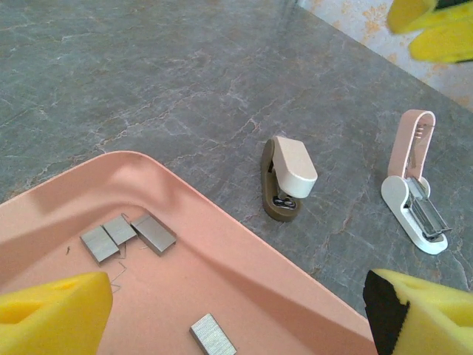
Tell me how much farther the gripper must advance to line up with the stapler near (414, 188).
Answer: approx. 14.5 centimeters
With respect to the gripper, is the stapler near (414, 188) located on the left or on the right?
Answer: right
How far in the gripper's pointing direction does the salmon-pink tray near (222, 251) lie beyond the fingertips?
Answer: approx. 5.7 centimeters
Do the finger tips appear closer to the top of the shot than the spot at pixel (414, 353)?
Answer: yes
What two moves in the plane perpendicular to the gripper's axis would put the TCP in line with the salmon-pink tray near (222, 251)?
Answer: 0.8 centimeters to the left / 3.4 centimeters down
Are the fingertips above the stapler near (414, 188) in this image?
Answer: no
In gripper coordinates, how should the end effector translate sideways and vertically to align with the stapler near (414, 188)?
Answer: 14.7 centimeters to the right / 4.0 centimeters down
